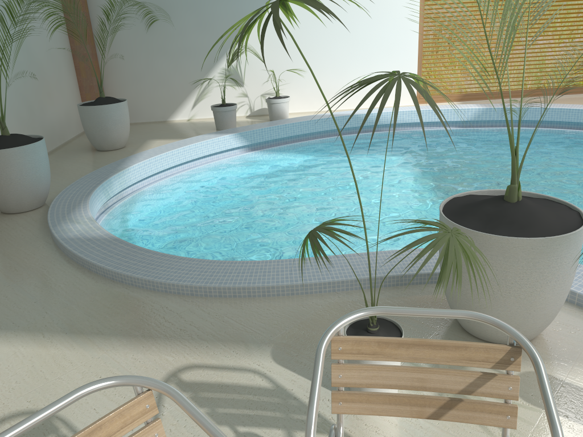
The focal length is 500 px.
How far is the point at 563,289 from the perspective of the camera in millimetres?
2319

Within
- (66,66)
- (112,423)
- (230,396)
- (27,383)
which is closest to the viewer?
(112,423)

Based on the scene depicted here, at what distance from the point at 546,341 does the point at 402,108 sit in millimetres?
6362

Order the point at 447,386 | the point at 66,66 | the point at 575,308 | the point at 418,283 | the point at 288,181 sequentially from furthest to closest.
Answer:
1. the point at 66,66
2. the point at 288,181
3. the point at 418,283
4. the point at 575,308
5. the point at 447,386

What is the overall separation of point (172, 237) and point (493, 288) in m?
3.14

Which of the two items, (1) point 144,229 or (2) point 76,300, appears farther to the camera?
(1) point 144,229

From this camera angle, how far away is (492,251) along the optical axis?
224 cm

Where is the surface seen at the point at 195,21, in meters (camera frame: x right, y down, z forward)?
(-1.58, -3.24, 8.31)

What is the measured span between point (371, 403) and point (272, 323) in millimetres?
1314

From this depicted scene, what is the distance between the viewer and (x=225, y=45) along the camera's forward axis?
8466 mm

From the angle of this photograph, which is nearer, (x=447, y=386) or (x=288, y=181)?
(x=447, y=386)

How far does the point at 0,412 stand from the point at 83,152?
5309mm

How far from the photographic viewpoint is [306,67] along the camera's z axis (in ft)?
28.4

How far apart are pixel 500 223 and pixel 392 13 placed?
7.00m

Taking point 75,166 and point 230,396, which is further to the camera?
point 75,166

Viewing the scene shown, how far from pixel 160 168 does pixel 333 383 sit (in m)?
5.27

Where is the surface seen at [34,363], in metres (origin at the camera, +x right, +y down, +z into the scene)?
(-1.32, 0.75, 2.60)

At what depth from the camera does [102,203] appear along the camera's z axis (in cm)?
526

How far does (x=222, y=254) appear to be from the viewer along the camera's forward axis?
4294 mm

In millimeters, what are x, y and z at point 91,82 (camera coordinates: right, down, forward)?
(-3286, -2239, 8291)

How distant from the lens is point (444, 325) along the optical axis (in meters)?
2.71

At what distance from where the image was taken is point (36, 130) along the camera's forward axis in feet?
22.1

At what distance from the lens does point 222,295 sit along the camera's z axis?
10.2 feet
